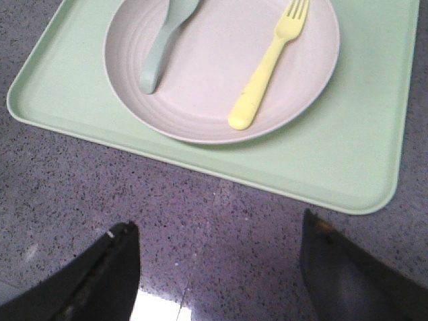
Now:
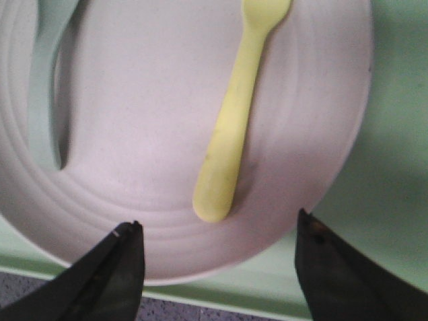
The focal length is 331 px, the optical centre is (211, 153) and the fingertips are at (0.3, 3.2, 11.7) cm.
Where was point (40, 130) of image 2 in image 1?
[150, 70]
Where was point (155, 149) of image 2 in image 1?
[210, 90]
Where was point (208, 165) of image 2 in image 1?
[242, 97]
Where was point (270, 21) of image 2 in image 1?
[288, 36]
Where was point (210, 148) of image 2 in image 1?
[245, 89]
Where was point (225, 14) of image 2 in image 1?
[265, 34]
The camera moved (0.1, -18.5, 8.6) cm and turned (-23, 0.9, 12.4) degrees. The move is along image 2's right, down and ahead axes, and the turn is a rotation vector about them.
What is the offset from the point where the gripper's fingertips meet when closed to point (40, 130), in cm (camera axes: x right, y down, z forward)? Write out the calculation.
Same point in image 1: (150, 70)
Lens distortion: small
With the camera's turn undone = (150, 70) rotated by (23, -0.9, -12.4) degrees = (95, -76)
Disparity in y = -76 - 130 = -206 px
Pixels from centre = -76 - 153 = -229 px
Depth = (focal length * move down - pixels from centre * move ahead) / disparity = (331 * (-18.5) - (-229) * 8.6) / (-206) = (-6123.5 - (-1969.4)) / (-206) = -4154.1 / (-206) = 20.2 cm
Right of the camera = (x - centre x) * depth / focal length = (40 - 211) * 20.2 / 331 = -10.4 cm
Down from the camera = (y - centre y) * depth / focal length = (130 - 153) * 20.2 / 331 = -1.4 cm
From the fingertips = (right, down, depth) - fingertips = (-10.4, -1.4, 20.2) - (0.3, 3.2, 11.7) = (-10.7, -4.6, 8.5) cm
Between the fingers? no
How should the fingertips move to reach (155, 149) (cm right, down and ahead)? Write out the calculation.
Same point in image 1: (210, 90)
Lens distortion: small
With the camera's turn undone = (210, 90) rotated by (23, -0.9, -12.4) degrees = (172, -64)
Disparity in y = -64 - 149 = -213 px
Pixels from centre = -64 - 153 = -217 px
Depth = (focal length * move down - pixels from centre * move ahead) / disparity = (331 * (-18.5) - (-217) * 8.6) / (-213) = (-6123.5 - (-1866.2)) / (-213) = -4257.3 / (-213) = 20.0 cm
Right of the camera = (x - centre x) * depth / focal length = (155 - 211) * 20.0 / 331 = -3.4 cm
Down from the camera = (y - centre y) * depth / focal length = (149 - 153) * 20.0 / 331 = -0.2 cm
From the fingertips = (right, down, depth) - fingertips = (-3.4, -0.2, 20.0) - (0.3, 3.2, 11.7) = (-3.7, -3.4, 8.3) cm
Between the fingers? no
